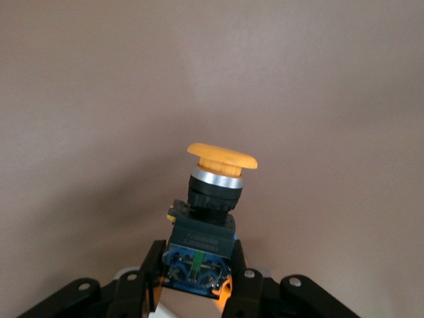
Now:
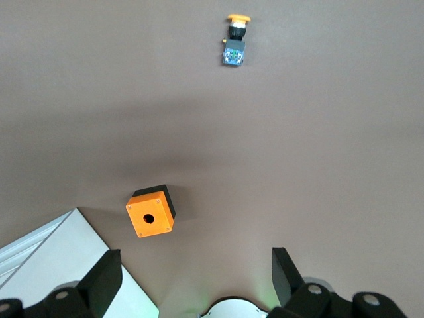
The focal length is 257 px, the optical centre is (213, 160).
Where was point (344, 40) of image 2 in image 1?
[404, 34]
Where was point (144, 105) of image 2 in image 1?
[197, 159]
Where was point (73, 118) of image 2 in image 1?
[122, 193]
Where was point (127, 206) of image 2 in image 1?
hidden
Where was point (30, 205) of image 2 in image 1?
hidden
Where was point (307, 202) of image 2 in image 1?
[400, 220]
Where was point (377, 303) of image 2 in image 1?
on the gripper
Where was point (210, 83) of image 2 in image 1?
[265, 118]
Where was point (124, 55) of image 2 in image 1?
[166, 113]
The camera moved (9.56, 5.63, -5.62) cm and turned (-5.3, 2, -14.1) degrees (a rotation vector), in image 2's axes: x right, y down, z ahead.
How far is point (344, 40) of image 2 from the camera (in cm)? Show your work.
Match in image 1: (404, 34)
Lens distortion: small
Corrected for the turn = (404, 34) rotated by (5.3, -2, 14.1) degrees = (426, 59)
Disparity in x = 426 - 344 = 82 px
Pixels from centre = 426 - 213 = 213 px
Depth = (focal length * move right - pixels from centre * move ahead) / disparity = (257 * 9.56 - 213 * (-5.62)) / 82 = (2456.92 - (-1197.06)) / 82 = 3653.98 / 82 = 44.6 cm
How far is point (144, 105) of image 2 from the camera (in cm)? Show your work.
Match in image 1: (197, 159)
Lens distortion: small
Corrected for the turn = (197, 159) rotated by (5.3, -2, 14.1) degrees = (192, 130)
Disparity in x = 192 - 144 = 48 px
Pixels from centre = 192 - 213 = -21 px
Depth = (focal length * move right - pixels from centre * move ahead) / disparity = (257 * 9.56 - (-21) * (-5.62)) / 48 = (2456.92 - 118.02) / 48 = 2338.9 / 48 = 48.7 cm
